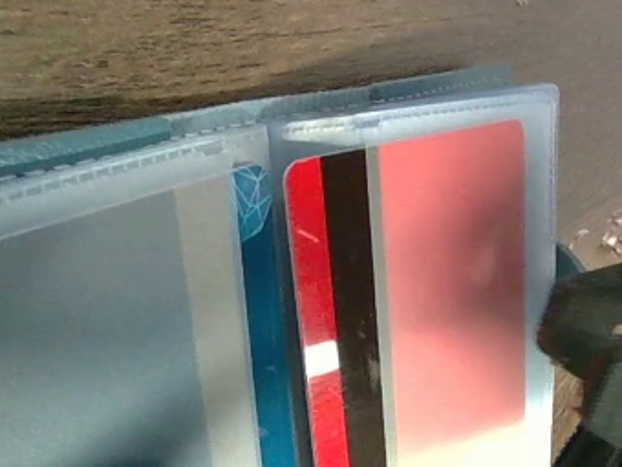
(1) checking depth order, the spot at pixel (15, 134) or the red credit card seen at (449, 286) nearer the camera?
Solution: The spot at pixel (15, 134).
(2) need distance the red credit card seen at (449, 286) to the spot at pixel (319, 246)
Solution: Approx. 32 mm.
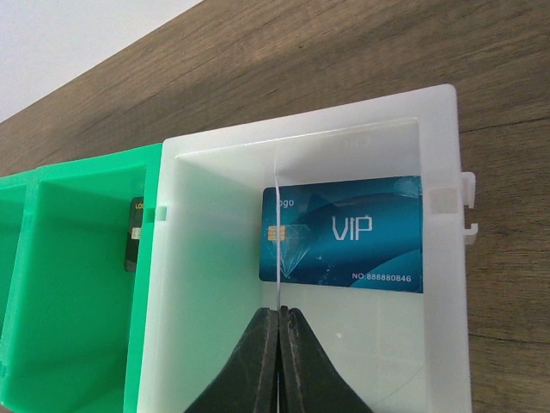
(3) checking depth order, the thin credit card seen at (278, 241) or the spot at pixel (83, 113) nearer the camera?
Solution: The thin credit card seen at (278, 241).
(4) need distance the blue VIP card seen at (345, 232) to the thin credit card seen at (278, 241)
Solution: Approx. 38 mm.
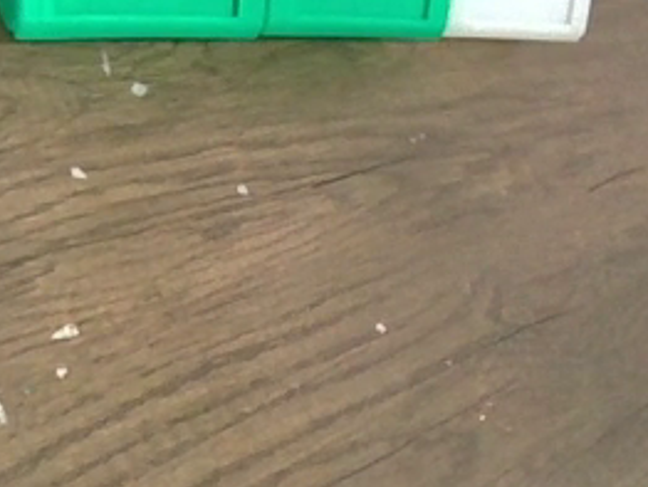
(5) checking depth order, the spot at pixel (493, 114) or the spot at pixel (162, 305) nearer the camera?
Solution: The spot at pixel (162, 305).
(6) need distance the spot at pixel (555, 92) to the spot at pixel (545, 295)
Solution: Approx. 172 mm.
